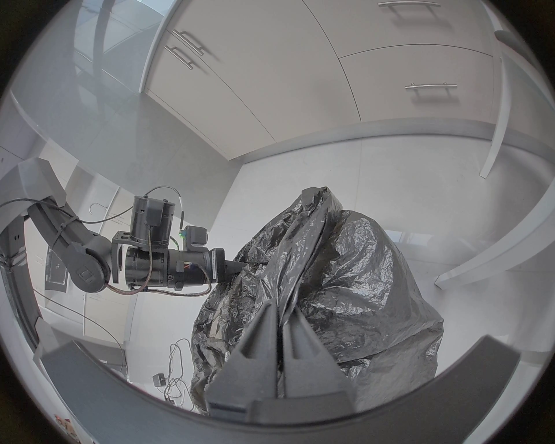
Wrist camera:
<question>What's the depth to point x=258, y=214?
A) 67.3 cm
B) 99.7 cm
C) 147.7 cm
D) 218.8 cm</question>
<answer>A</answer>
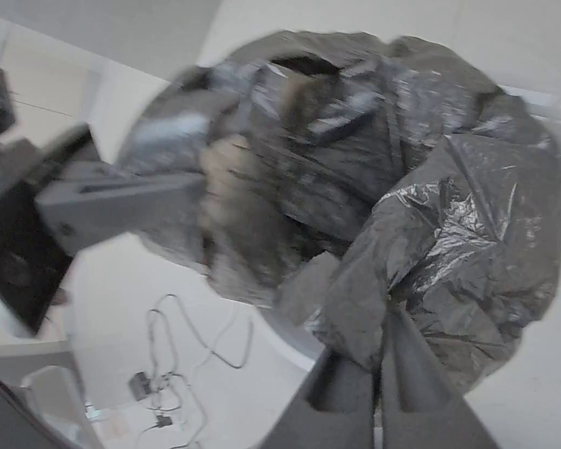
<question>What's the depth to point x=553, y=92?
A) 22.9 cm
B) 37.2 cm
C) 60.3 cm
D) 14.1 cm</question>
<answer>A</answer>
